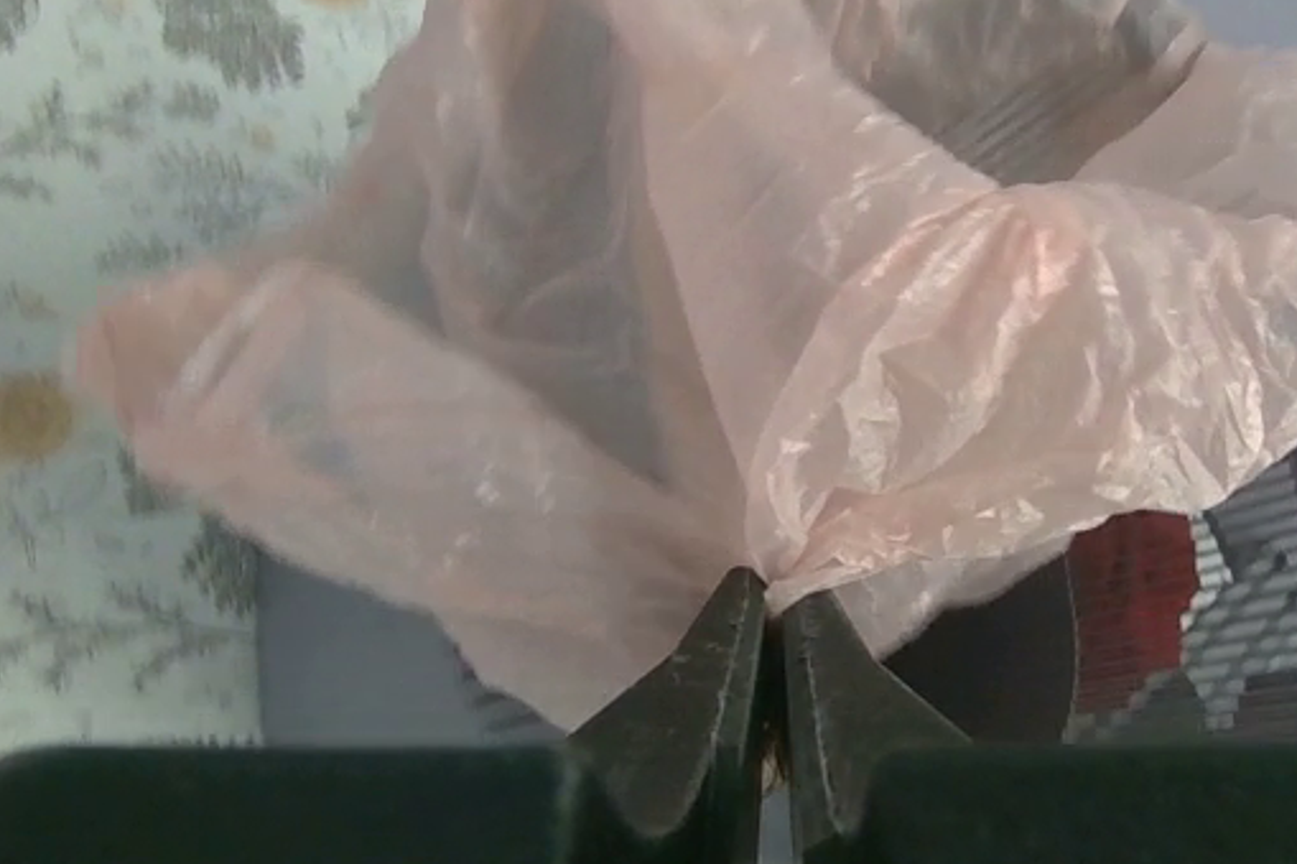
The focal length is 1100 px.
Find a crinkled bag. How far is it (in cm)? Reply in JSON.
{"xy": [831, 268], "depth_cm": 15.3}
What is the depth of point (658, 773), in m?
0.078
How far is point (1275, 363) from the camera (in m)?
0.168
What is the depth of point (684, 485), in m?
0.162
